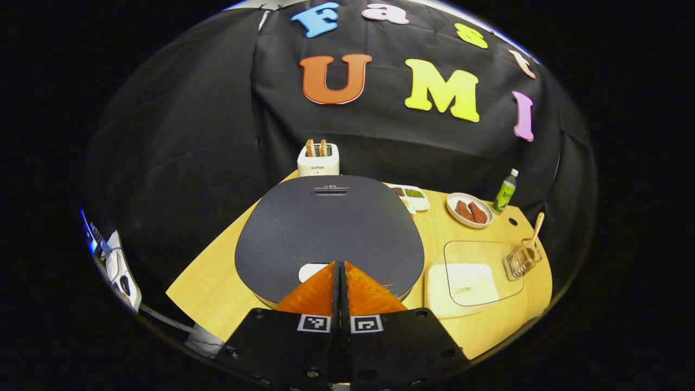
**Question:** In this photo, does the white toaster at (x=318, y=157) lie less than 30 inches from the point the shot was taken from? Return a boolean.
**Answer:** True

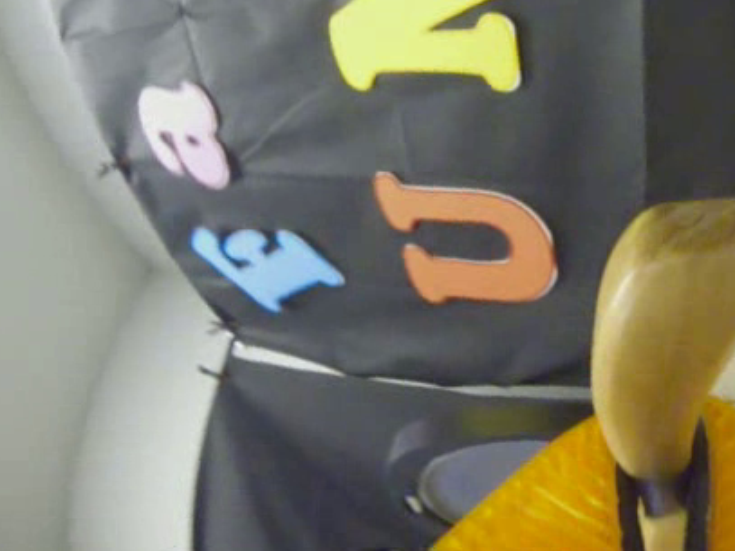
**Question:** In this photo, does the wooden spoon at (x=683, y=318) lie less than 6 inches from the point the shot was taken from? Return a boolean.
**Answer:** True

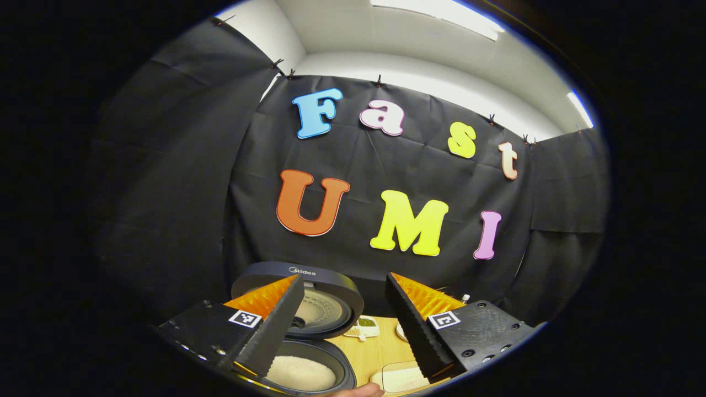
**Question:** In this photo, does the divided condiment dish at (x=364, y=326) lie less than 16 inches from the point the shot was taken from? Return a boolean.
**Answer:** False

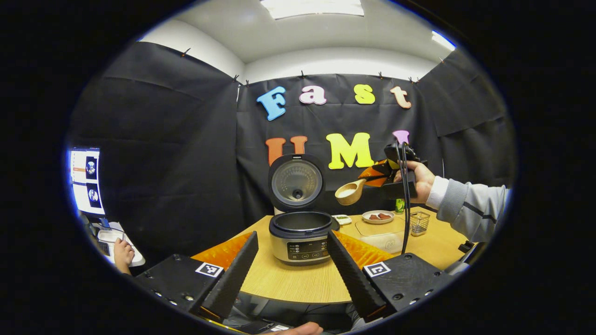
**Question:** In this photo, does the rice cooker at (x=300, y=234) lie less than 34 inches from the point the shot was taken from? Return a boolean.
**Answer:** True

